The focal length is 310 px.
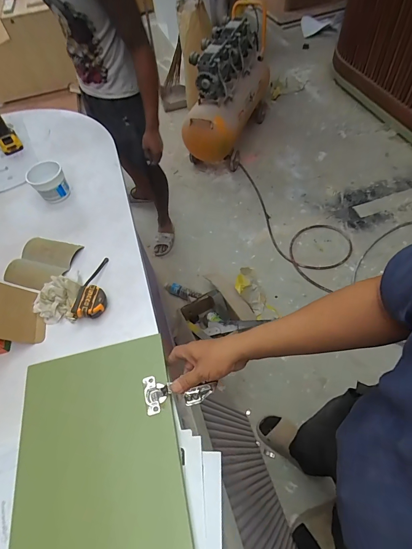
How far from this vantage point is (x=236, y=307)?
149.5 cm

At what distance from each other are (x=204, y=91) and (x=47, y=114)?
3.143 ft

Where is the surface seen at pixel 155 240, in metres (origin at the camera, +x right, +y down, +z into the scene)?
(-0.299, -0.204, 1.836)

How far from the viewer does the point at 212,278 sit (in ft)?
5.186

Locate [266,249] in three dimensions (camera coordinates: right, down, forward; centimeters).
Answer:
(34.6, -14.6, 176.8)

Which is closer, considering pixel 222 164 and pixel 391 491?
pixel 391 491

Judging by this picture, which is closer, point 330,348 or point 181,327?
point 330,348

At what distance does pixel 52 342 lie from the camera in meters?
0.613

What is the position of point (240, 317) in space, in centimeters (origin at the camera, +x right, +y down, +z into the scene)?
(16.7, 20.6, 148.6)

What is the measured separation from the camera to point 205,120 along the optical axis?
175.3 centimetres

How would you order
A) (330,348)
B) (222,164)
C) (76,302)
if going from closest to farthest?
1. (330,348)
2. (76,302)
3. (222,164)

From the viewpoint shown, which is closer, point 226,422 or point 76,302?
point 76,302

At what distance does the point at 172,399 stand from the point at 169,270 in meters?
1.273

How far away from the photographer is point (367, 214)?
1.860 m

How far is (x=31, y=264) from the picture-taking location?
2.393 feet

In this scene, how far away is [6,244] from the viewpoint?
0.773m

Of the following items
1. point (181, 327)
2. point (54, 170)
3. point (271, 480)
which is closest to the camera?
point (54, 170)

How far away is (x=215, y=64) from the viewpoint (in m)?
1.608

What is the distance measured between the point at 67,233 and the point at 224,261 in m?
1.082

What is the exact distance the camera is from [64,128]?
103.0 centimetres

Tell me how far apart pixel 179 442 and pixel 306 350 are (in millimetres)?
251

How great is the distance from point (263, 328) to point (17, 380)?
461mm

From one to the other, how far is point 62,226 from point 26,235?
94 millimetres
